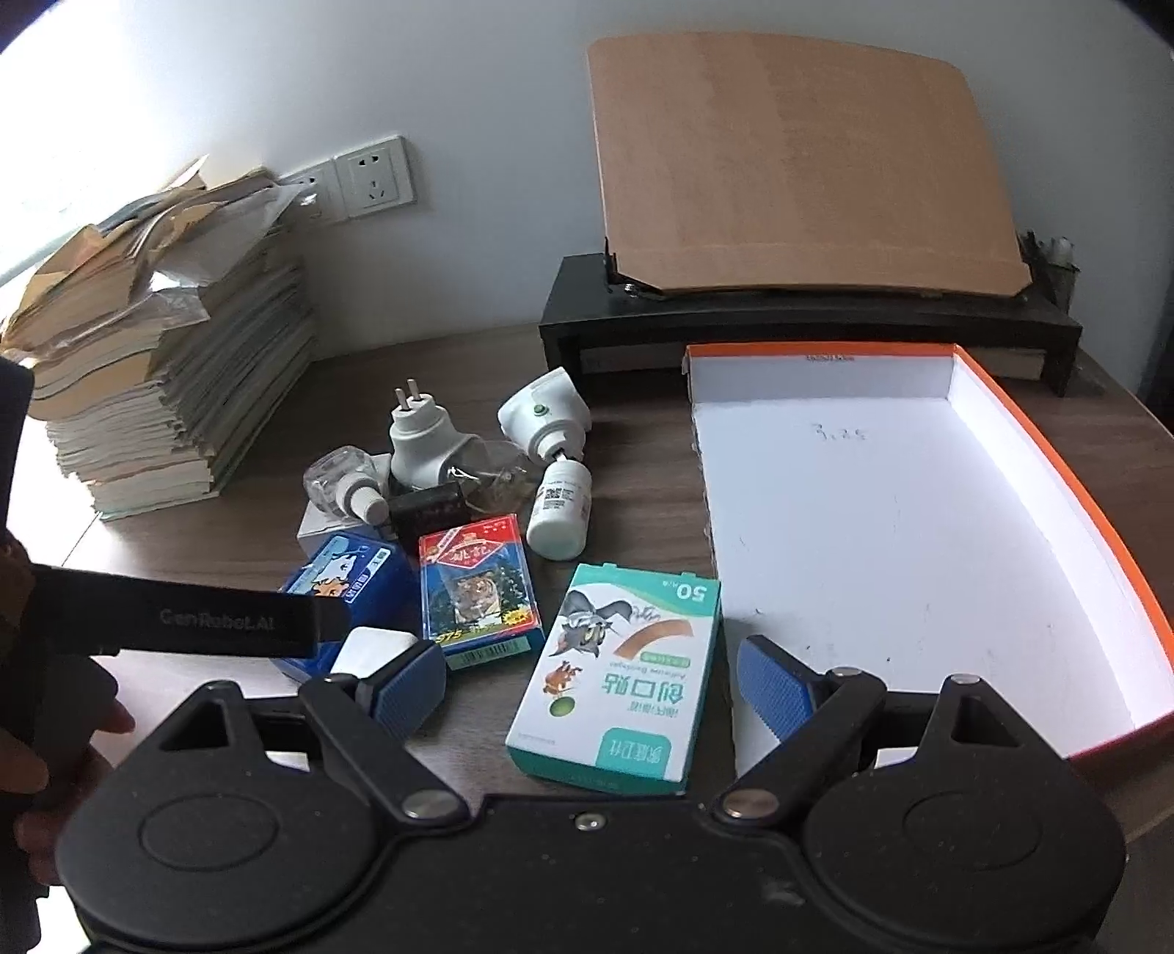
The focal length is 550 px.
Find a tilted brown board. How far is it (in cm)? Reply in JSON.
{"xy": [793, 162], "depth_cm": 36.6}
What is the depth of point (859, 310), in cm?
35.3
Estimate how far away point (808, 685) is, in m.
0.093
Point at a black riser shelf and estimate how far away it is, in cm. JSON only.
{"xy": [800, 327], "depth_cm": 37.8}
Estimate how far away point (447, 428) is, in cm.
34.1
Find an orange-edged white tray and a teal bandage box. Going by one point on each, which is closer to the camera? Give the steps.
Orange-edged white tray: pixel (918, 529), depth ≈ 28.5 cm
Teal bandage box: pixel (624, 676), depth ≈ 21.4 cm
Compare the depths: 21.4 < 28.5
Answer: teal bandage box
